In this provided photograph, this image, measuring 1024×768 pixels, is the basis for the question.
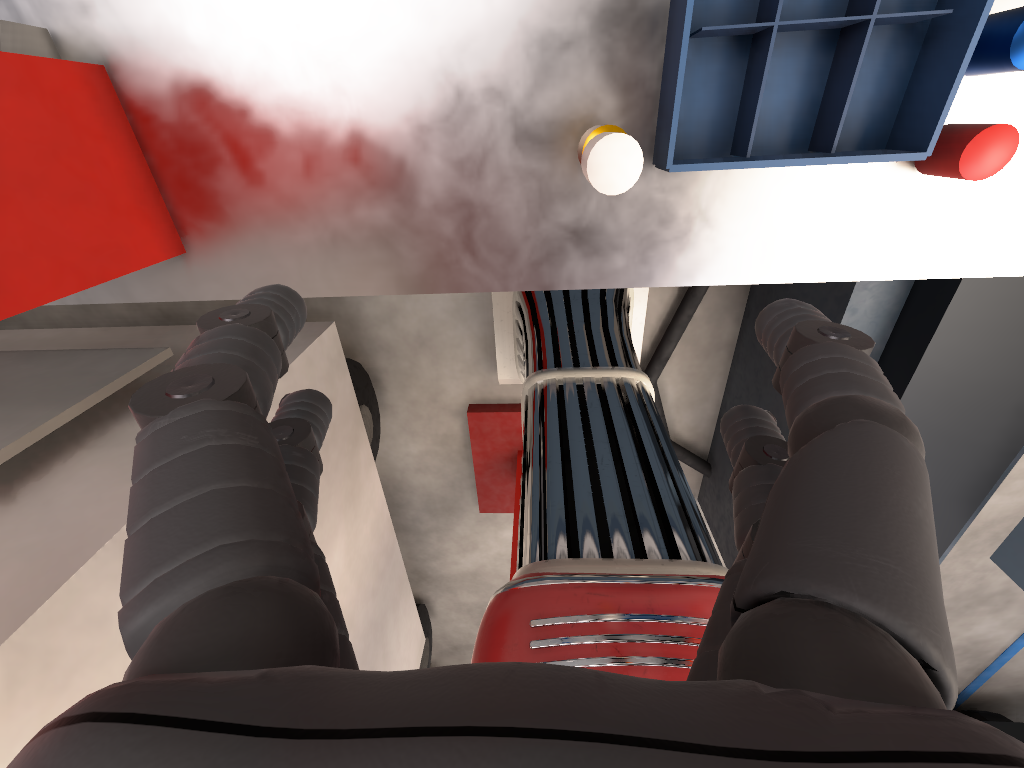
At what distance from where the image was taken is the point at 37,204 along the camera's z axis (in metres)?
0.357

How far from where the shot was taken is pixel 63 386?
0.846 m

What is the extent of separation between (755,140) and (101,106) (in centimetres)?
63.6

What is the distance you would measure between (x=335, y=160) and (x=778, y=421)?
1.296m

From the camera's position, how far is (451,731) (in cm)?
2.9

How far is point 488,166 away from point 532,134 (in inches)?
2.11

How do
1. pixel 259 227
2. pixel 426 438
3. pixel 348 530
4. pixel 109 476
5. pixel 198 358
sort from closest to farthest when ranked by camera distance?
pixel 198 358
pixel 259 227
pixel 109 476
pixel 348 530
pixel 426 438

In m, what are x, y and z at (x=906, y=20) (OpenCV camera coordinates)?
(0.327, -0.302, 0.352)

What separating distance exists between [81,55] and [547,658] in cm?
72.3

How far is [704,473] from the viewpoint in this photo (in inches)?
68.62

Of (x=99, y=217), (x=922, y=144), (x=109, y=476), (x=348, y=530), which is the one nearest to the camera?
(x=922, y=144)

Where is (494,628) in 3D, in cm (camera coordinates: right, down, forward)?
(-1.7, 24.2, 42.0)

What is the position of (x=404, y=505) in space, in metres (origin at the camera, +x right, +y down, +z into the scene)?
(-0.512, 0.579, 2.022)

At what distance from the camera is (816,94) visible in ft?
1.292

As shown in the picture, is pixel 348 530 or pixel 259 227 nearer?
pixel 259 227

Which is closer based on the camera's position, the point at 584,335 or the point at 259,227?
the point at 259,227

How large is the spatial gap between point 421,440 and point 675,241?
1.505m

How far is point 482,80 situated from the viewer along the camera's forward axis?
40.4 centimetres

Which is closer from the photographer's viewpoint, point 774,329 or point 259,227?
point 774,329

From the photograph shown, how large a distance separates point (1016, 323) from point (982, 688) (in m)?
3.251

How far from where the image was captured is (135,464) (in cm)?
6.0

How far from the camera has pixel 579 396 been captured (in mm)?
792

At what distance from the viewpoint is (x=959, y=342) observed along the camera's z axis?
2.891 feet
